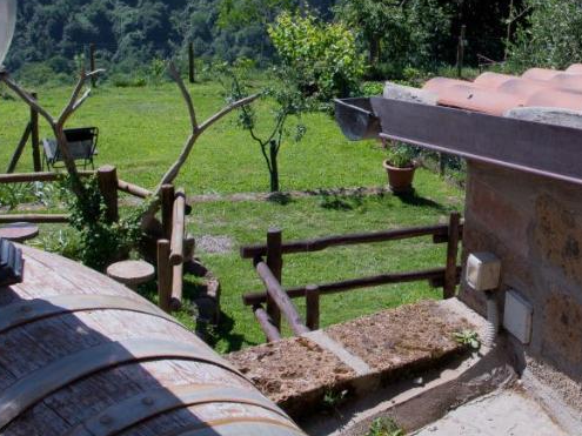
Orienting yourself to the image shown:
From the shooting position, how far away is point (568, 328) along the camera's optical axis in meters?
3.13

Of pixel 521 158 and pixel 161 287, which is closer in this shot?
pixel 521 158

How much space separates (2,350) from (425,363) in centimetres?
193

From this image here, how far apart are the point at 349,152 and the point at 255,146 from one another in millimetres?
1864

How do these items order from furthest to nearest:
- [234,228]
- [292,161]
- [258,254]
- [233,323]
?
[292,161] > [234,228] > [233,323] > [258,254]

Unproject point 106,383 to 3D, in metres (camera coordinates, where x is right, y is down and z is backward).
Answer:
(-0.37, 0.33, -1.85)

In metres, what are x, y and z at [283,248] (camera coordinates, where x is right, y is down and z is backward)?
(-0.05, 0.24, -7.38)

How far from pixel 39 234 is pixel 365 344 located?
737cm

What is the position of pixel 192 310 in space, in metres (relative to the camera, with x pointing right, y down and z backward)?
(-0.96, 0.90, -8.94)

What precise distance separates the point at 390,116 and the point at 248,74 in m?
17.7

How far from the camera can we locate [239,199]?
13.7 metres

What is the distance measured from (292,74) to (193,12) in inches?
1552

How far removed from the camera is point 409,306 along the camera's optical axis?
391 cm

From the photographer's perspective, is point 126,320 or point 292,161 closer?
point 126,320

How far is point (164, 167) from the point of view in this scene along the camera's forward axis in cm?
1540

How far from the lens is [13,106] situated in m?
21.9

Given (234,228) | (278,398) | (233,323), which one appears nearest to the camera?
(278,398)

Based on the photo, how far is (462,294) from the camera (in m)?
3.86

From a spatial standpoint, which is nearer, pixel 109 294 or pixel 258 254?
pixel 109 294

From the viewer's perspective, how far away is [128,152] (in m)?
16.7

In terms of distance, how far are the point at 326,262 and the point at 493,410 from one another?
299 inches

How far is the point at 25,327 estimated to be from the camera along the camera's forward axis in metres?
1.98

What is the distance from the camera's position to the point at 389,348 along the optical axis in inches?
139
